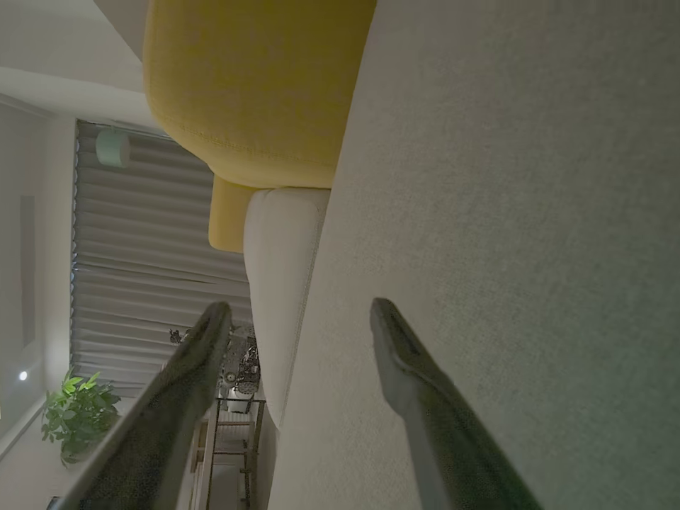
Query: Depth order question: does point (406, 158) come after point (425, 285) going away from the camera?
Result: Yes.
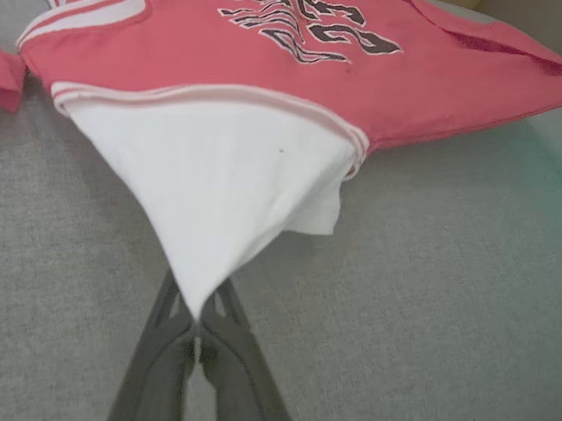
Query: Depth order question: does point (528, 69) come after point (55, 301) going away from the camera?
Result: Yes.
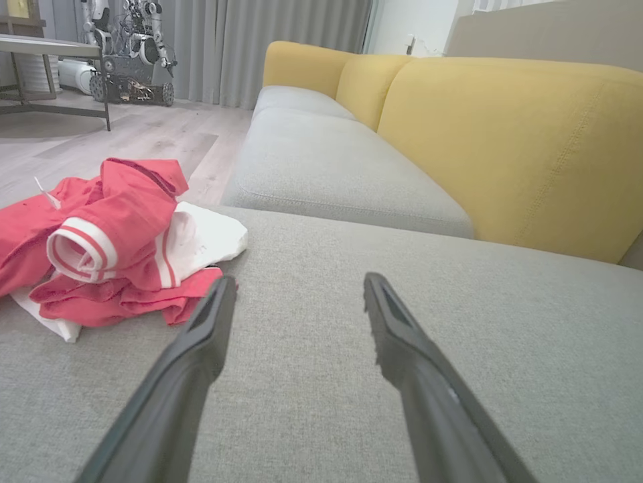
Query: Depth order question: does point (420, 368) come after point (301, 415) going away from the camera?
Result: No.
